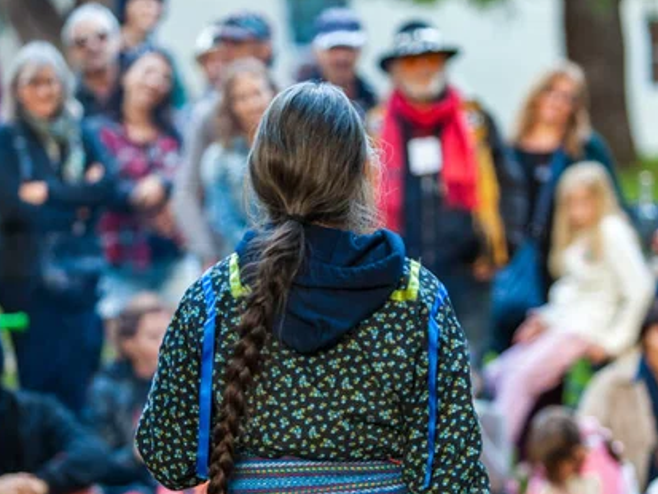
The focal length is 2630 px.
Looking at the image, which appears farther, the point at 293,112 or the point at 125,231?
the point at 125,231

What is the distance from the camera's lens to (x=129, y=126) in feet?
41.4

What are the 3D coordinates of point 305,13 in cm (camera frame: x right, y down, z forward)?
(-34, -328, 3692)

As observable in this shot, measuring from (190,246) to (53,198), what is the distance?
2.15 feet

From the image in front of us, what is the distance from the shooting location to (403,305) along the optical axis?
4.81m

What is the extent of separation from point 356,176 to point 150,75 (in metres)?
7.76

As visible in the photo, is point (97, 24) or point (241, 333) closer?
point (241, 333)

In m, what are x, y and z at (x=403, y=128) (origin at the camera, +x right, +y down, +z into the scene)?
(0.33, -0.53, 11.76)

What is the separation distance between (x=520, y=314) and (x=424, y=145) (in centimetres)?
129

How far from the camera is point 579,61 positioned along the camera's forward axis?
29189mm

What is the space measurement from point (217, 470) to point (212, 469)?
0.01 meters

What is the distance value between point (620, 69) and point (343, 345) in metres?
25.0

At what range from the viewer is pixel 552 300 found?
12.6 metres

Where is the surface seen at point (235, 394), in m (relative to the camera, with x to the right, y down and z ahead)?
(-0.17, 0.27, 4.74)

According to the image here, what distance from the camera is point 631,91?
37387 mm

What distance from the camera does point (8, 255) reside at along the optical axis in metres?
12.0

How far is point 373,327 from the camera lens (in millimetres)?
4791

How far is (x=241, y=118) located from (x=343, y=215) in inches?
256

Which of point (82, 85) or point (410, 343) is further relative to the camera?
point (82, 85)

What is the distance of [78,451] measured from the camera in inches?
373

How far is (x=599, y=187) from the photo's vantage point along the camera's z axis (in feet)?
40.7
